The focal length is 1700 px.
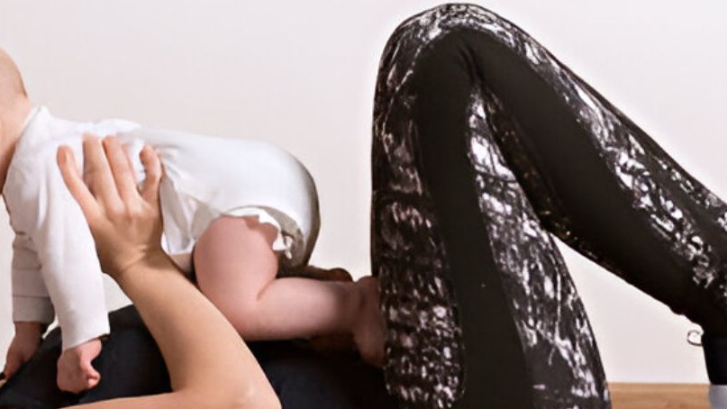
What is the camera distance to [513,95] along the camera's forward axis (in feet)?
7.40

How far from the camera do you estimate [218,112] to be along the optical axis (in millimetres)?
4044

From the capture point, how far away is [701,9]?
13.7 ft

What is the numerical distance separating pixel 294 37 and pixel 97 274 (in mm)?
1848

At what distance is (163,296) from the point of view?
7.46 feet

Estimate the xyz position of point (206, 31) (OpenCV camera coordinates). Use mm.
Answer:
(-370, -408, 4028)

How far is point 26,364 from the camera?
92.6 inches

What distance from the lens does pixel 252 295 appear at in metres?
2.34

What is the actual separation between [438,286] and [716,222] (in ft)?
1.25

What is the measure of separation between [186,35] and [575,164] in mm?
1936

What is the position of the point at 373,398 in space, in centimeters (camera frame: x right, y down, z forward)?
(1, 27, 235)

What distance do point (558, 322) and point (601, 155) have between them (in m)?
0.23

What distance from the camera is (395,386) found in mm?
2285

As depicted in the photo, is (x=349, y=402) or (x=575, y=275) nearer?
(x=349, y=402)

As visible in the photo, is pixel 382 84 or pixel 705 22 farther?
pixel 705 22

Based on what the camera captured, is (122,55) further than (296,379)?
Yes

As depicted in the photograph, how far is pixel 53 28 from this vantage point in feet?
13.1

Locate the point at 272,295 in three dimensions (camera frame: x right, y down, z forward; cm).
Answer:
(-13, 12, 235)

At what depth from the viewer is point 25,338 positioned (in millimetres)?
2495

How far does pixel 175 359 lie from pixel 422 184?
399 millimetres

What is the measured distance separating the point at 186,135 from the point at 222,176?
108mm
